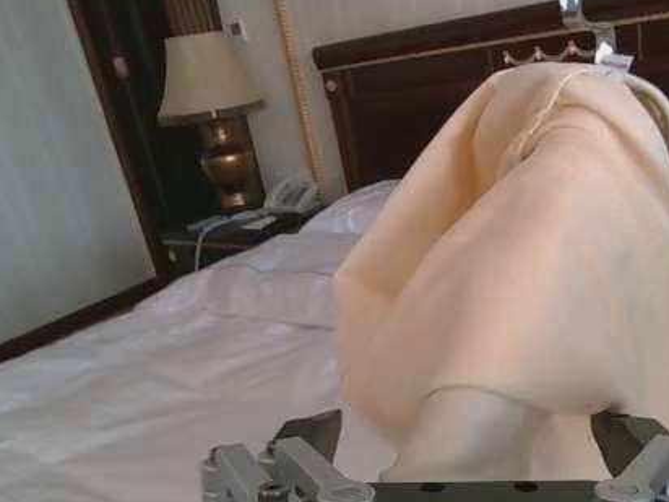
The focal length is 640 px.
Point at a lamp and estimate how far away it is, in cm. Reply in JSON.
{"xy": [210, 93], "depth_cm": 249.2}
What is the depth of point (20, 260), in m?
3.27
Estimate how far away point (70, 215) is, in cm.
345.8
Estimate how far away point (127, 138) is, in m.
3.57
